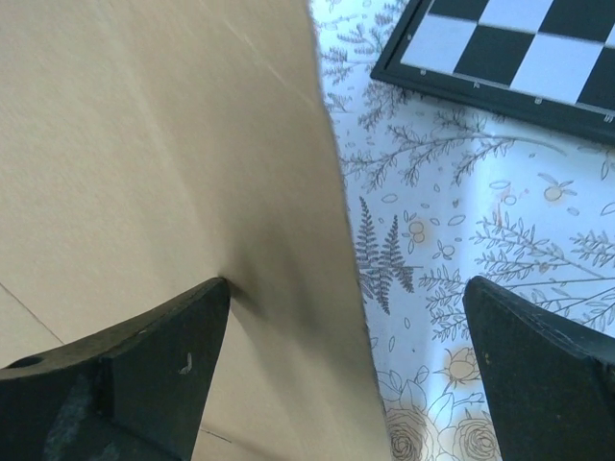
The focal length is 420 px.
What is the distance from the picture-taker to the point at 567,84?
20.7cm

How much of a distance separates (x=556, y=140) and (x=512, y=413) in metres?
0.178

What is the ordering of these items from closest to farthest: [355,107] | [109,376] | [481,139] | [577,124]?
[109,376], [577,124], [481,139], [355,107]

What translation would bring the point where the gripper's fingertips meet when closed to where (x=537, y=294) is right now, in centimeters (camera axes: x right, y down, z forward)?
(10.8, 1.4, 6.0)

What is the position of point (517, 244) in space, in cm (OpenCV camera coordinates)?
(11.6, 0.8, 21.9)

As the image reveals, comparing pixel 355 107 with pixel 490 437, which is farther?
pixel 355 107

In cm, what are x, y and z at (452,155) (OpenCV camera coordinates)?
(9.0, -4.7, 25.0)

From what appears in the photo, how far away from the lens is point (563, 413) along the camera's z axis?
77mm

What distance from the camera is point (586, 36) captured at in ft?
0.683

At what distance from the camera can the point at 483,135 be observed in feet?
0.797

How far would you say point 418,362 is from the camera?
0.752 feet

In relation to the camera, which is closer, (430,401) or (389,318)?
(430,401)

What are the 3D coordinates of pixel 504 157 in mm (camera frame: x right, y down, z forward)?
(116, -43, 233)

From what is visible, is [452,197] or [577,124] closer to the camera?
[577,124]

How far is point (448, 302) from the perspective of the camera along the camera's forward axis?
0.753 feet

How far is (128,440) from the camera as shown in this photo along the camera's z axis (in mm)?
87

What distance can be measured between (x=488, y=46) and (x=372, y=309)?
0.559 ft

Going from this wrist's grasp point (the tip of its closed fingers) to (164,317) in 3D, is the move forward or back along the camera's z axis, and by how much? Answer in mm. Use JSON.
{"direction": "back", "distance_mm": 41}

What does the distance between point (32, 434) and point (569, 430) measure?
0.300 feet

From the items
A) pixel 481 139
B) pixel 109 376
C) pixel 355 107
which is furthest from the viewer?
pixel 355 107

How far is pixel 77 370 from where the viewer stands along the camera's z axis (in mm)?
73

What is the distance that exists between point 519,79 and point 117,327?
22.8cm

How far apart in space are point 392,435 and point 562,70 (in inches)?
8.68

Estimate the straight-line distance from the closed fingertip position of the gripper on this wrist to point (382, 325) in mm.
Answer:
108

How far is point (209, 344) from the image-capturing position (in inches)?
5.25

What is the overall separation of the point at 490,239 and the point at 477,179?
38 mm

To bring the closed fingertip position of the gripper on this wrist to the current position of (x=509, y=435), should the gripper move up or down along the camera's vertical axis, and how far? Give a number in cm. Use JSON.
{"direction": "down", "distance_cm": 3.5}
